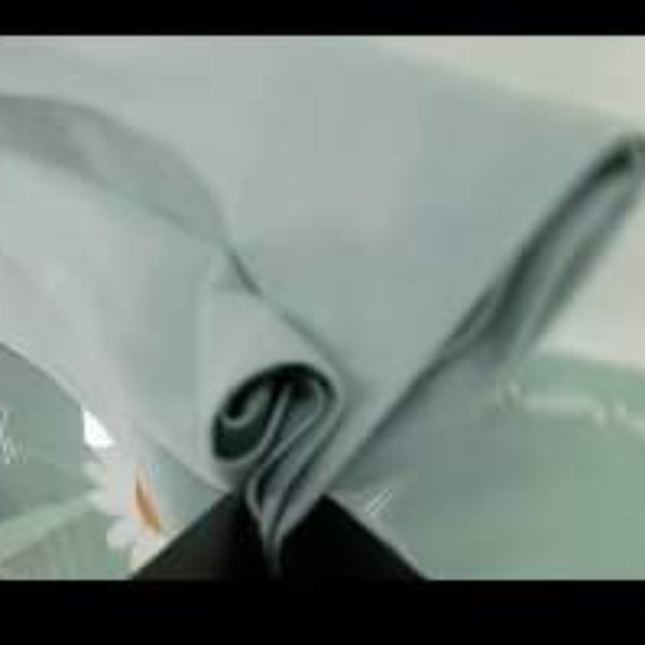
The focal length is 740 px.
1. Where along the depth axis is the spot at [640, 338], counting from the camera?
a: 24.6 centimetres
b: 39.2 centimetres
a
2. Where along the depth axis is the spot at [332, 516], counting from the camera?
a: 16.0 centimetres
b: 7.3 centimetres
a
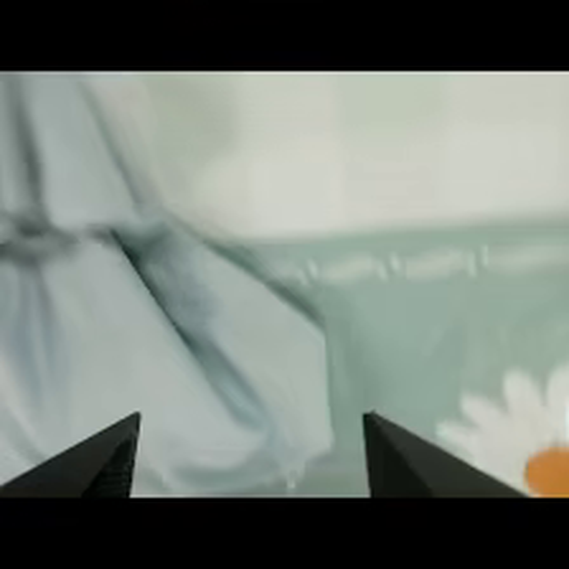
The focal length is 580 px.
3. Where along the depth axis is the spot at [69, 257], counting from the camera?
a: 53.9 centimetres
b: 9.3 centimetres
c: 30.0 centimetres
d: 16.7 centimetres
c
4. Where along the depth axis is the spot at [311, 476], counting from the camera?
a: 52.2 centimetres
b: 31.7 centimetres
b
